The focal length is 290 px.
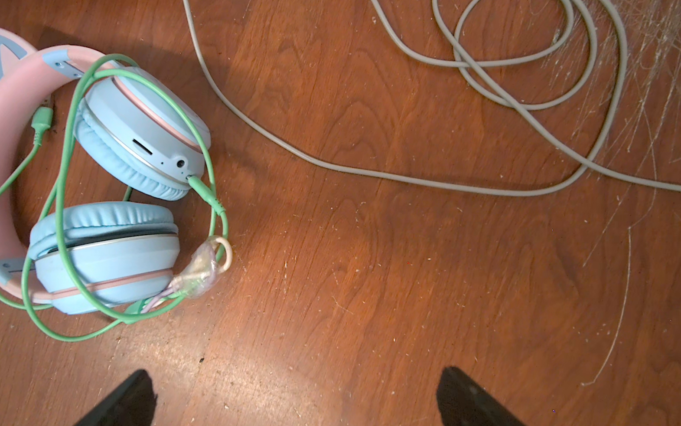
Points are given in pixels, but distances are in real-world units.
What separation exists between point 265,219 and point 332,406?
5.63 inches

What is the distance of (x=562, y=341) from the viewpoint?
24.3 centimetres

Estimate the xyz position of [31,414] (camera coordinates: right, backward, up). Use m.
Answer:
(-0.247, -0.195, -0.152)

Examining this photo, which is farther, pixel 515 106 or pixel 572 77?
pixel 572 77

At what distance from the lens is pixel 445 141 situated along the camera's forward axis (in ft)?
0.811

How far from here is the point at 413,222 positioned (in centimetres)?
23.9

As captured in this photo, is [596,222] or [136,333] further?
[596,222]

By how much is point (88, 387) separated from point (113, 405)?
0.708 feet

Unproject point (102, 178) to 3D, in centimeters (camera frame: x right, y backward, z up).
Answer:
(-19.7, -21.5, 2.7)

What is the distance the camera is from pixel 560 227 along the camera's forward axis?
0.251 metres

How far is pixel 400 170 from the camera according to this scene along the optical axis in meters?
0.242

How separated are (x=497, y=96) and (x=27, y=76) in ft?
1.166

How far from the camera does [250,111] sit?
0.764ft

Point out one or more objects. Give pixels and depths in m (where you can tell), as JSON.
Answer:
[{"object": "green cable", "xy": [60, 218]}, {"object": "pink cat-ear headphones", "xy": [104, 223], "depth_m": 0.146}]

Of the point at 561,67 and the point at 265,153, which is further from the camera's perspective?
the point at 561,67

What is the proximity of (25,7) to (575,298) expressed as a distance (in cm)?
50.4

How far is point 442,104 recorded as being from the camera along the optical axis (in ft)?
0.818

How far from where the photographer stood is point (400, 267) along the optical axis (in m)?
0.235
